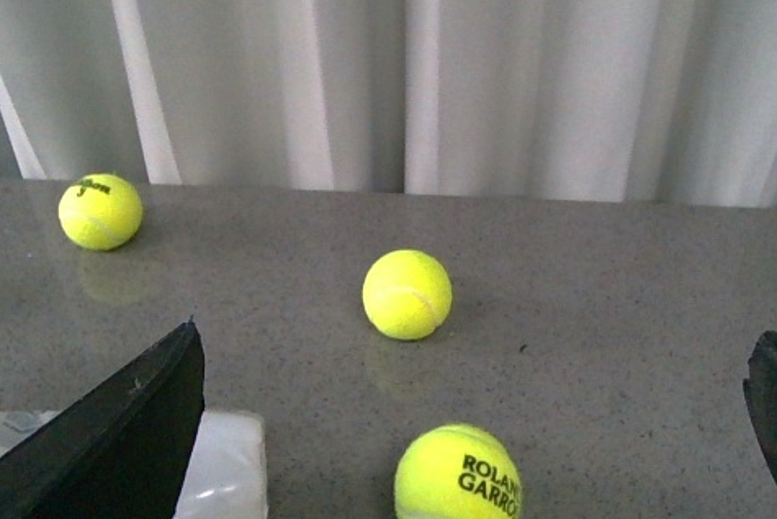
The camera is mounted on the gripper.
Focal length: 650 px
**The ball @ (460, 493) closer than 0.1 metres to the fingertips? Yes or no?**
No.

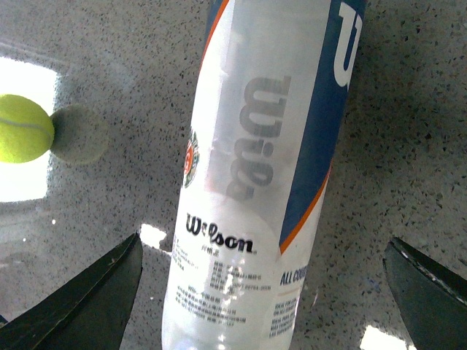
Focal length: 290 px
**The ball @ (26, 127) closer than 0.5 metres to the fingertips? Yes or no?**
Yes.

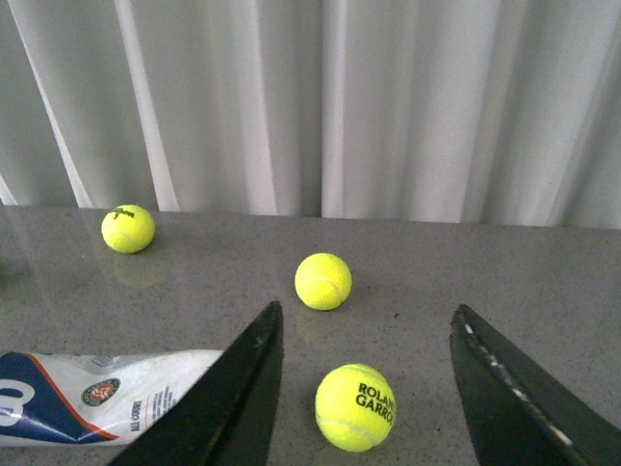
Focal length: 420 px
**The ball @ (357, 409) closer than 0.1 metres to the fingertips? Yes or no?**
No.

